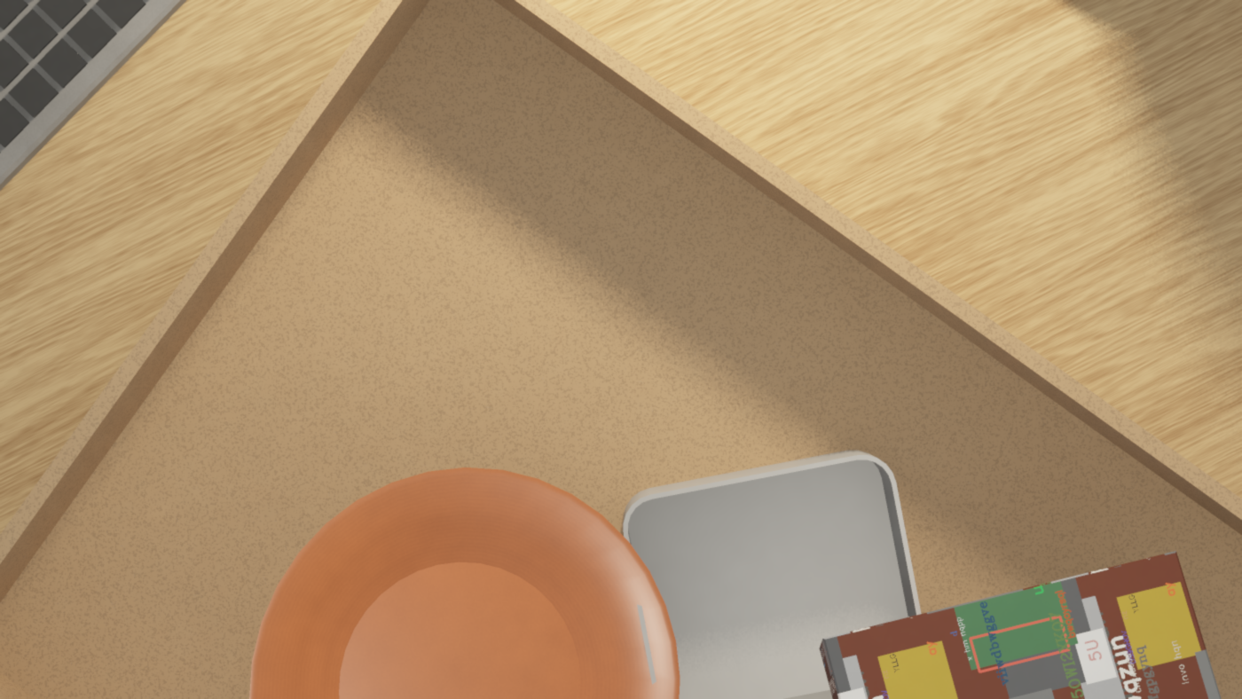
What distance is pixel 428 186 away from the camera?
117.5 centimetres

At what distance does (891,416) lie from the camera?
1.176m

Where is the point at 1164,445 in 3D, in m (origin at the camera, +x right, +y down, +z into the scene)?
(0.236, 0.042, 1.104)

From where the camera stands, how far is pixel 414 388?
1.176 meters

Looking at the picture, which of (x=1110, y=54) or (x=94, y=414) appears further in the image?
(x=1110, y=54)

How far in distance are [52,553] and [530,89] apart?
0.308 metres

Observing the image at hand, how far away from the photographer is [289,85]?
3.863 ft

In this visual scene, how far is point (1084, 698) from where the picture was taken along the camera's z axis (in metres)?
1.086

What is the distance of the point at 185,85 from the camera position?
1.177 meters

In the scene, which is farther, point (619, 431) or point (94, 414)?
point (619, 431)

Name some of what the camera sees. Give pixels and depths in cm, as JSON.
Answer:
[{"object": "tray", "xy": [773, 569], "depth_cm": 117.3}]

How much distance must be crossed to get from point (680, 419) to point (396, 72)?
20.7 centimetres

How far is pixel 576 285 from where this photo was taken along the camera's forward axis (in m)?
1.175

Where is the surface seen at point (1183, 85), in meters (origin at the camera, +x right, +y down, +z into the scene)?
(0.260, -0.122, 1.178)

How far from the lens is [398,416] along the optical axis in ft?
3.857

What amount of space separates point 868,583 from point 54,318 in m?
0.396

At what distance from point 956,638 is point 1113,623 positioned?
0.222ft
